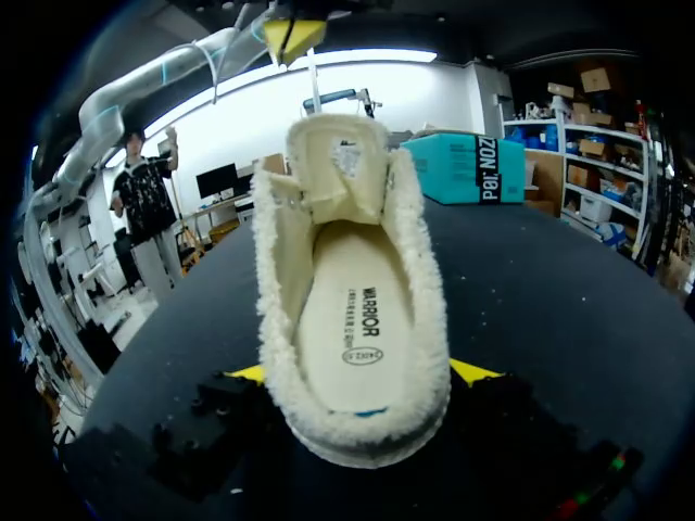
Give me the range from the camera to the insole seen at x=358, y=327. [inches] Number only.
3.8

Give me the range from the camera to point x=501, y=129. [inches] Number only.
106.3

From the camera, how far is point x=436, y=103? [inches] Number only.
103.3

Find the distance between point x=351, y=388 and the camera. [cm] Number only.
7.3

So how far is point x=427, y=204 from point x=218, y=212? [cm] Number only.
341.7

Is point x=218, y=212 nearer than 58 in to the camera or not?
No.

